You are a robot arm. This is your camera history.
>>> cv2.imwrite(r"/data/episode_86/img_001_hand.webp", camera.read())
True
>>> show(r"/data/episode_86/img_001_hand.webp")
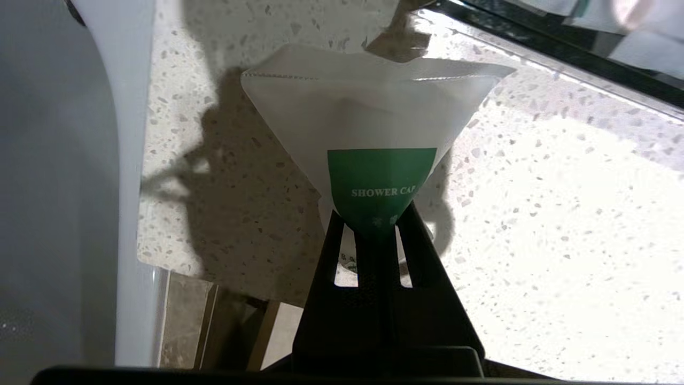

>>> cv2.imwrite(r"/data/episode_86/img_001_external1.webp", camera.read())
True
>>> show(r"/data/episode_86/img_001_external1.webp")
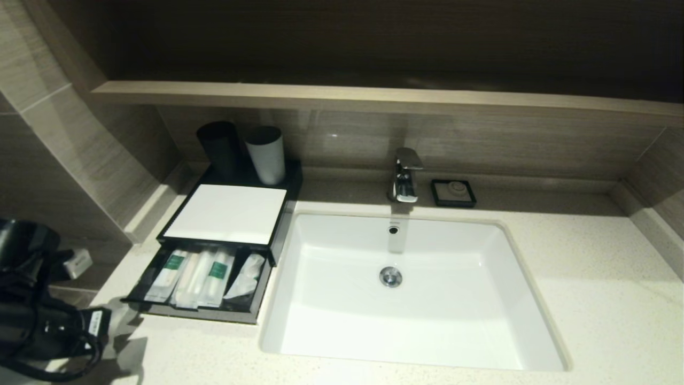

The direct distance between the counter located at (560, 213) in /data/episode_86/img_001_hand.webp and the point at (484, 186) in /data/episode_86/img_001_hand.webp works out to 4cm.
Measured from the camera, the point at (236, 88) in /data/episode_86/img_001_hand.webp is 16cm away.
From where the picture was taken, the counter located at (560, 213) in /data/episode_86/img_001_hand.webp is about 18cm away.
